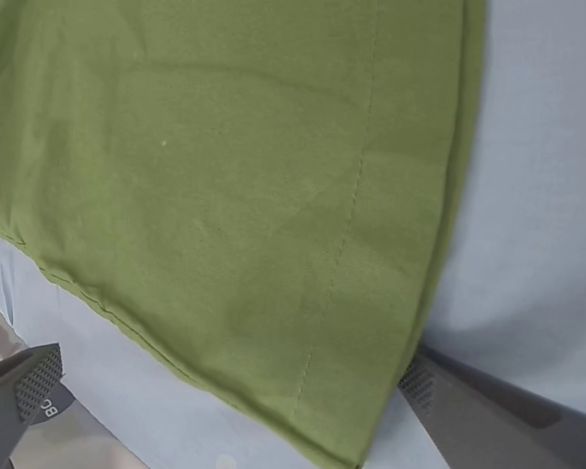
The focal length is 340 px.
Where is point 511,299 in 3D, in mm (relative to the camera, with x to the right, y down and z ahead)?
(49, 15, 73)

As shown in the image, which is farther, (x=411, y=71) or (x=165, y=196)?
(x=165, y=196)

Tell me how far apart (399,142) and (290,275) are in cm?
4.7

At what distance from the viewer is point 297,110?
93mm

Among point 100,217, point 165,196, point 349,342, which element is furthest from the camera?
point 100,217

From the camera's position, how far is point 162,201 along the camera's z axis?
12.7 centimetres

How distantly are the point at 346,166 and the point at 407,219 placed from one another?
2.0 cm

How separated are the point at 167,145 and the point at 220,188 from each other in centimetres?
3.2

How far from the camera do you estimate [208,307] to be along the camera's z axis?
0.120 m

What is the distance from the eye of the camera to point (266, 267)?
105 millimetres

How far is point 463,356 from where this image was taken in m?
0.080

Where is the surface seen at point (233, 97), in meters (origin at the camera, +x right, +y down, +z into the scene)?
(-0.018, -0.044, 0.103)

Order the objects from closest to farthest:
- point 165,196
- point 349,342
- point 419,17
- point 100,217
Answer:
1. point 419,17
2. point 349,342
3. point 165,196
4. point 100,217

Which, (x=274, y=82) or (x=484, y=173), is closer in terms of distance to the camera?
(x=484, y=173)

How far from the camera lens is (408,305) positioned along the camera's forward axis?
84mm

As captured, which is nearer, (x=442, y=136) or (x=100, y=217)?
(x=442, y=136)

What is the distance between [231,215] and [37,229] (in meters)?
0.161

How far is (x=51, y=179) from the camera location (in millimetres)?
178

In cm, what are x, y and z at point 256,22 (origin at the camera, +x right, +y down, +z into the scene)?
(-0.9, -6.6, 9.5)

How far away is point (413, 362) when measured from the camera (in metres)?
0.088

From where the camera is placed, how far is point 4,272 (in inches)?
11.14

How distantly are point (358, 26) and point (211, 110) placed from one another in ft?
0.181

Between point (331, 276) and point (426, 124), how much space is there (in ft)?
0.149
